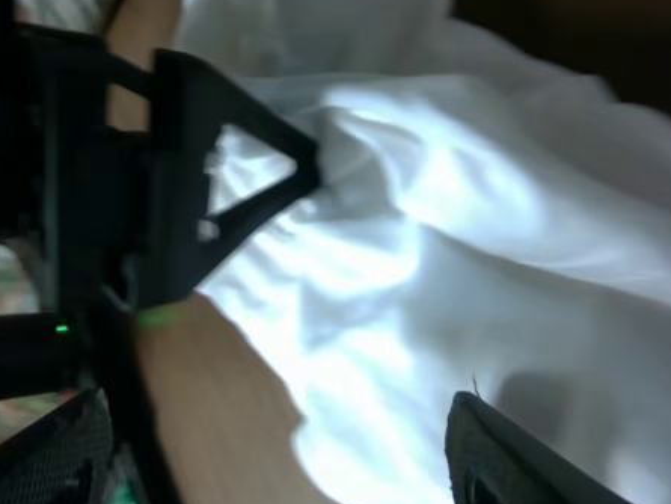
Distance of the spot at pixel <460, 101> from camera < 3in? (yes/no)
no

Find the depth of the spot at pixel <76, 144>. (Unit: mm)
Estimated at 102mm.

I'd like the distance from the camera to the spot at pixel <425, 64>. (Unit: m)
Looks like 0.162m.

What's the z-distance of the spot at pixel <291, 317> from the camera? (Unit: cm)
The depth is 19.6cm.

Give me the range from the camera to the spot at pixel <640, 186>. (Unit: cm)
12.8cm from the camera.

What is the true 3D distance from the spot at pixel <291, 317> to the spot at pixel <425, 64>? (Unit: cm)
It's about 10.4cm.

